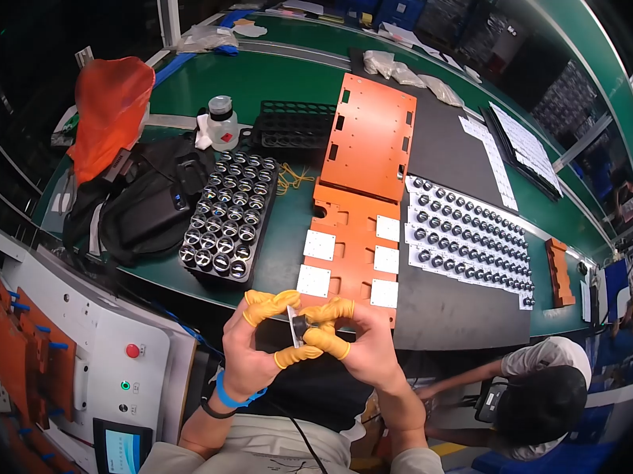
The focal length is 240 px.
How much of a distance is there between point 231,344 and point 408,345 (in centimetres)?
31.7

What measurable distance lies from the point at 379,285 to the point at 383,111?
0.326m

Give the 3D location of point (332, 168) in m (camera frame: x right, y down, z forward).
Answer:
(0.029, -0.122, 0.420)

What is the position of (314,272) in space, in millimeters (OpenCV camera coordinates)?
(-3, 55, 373)

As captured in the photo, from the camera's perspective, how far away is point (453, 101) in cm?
72.2

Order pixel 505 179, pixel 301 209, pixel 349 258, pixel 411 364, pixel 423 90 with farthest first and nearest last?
1. pixel 411 364
2. pixel 423 90
3. pixel 505 179
4. pixel 301 209
5. pixel 349 258

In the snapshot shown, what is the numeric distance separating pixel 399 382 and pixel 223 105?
0.510 metres

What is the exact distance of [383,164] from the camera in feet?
1.408

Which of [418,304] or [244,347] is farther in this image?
[418,304]

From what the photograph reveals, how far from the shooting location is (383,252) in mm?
408

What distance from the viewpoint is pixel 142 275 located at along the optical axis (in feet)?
1.101

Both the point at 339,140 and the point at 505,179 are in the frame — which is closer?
the point at 339,140

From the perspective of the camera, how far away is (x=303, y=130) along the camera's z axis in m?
0.433

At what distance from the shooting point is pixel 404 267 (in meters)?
0.441

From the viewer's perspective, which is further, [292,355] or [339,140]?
[339,140]

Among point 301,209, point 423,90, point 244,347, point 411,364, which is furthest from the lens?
point 411,364

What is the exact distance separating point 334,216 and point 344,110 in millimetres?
204

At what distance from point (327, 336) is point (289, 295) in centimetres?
5.5

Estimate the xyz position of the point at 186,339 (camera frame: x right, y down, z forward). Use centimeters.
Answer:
(-31.1, 24.9, 48.9)

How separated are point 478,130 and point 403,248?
0.646 metres

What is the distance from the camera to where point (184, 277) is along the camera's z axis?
36.0 cm

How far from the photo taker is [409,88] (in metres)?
0.701

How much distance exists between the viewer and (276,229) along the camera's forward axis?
1.411ft
